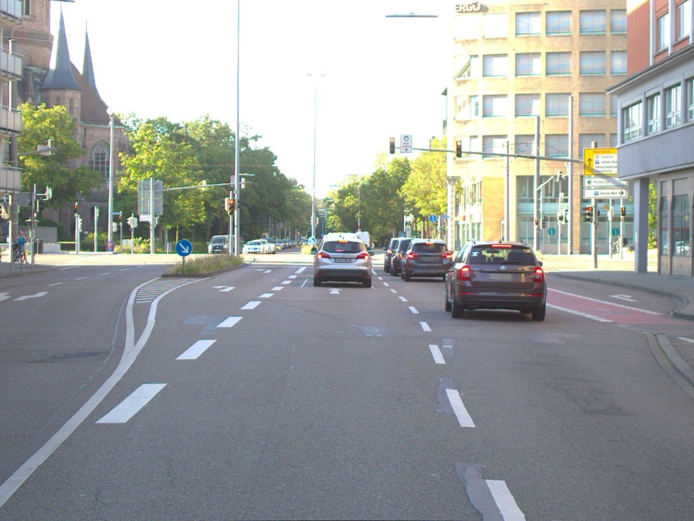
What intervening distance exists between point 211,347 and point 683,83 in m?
39.9

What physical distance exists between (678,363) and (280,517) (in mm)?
12268

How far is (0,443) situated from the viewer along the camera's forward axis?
11.3m

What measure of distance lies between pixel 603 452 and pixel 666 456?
0.47 metres

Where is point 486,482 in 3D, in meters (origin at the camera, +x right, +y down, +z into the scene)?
(0.90, 1.42, 9.61)

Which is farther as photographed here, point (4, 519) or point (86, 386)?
point (86, 386)

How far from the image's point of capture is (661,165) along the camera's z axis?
195 ft

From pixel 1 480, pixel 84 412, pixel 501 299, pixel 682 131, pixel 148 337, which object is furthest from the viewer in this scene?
pixel 682 131

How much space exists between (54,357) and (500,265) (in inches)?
406

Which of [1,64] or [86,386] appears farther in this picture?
[1,64]

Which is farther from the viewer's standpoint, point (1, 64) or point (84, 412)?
point (1, 64)

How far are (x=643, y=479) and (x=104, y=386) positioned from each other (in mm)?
6775

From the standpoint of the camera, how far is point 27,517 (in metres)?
8.32

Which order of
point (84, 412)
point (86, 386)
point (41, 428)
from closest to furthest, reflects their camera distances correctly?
1. point (41, 428)
2. point (84, 412)
3. point (86, 386)

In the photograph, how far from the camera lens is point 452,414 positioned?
43.3 feet

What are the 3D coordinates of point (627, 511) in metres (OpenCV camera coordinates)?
(1.66, 1.47, 8.82)

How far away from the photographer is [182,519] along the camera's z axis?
8.22m

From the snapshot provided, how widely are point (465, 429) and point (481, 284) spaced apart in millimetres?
14553

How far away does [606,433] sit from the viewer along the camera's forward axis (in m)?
12.4

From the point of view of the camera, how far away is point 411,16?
4511cm

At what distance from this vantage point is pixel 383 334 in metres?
22.3

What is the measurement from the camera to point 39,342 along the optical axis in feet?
69.4

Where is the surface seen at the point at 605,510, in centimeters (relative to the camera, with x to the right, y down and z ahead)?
(153, 147, 881)
